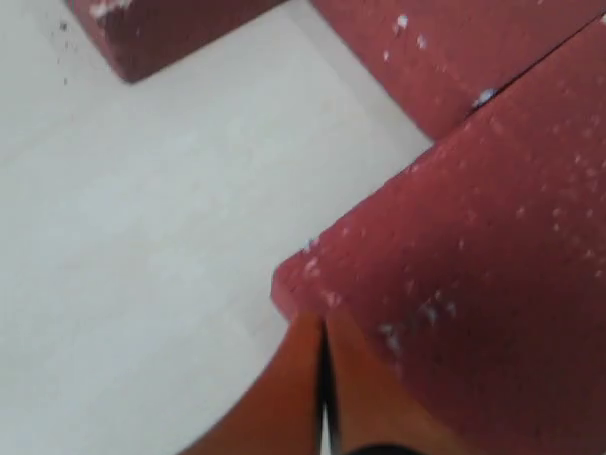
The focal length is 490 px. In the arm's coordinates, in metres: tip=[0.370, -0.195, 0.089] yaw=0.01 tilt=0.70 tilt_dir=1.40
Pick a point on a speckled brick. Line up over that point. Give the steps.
Speckled brick: pixel (485, 270)
Spot straight below the gripper: (286, 364)
Error right in the image ≈ 0.064 m
Error up in the image ≈ 0.030 m
Image right, in the arm's axes = (cos(yaw), sin(yaw)) = (cos(0.01), sin(0.01)) = (1.000, 0.010)
Image up, in the arm's axes = (-sin(yaw), cos(yaw)) = (-0.010, 1.000)
Move = error right × image right + error up × image up = 0.064 × (1.000, 0.010) + 0.030 × (-0.010, 1.000) = (0.064, 0.031) m
Target = tip + move = (0.370, -0.195) + (0.064, 0.031) = (0.434, -0.164) m
Length of the move = √(0.064² + 0.031²) = 0.071 m
Already lined up (within 0.02 m)? 0.071 ≥ 0.02, so no
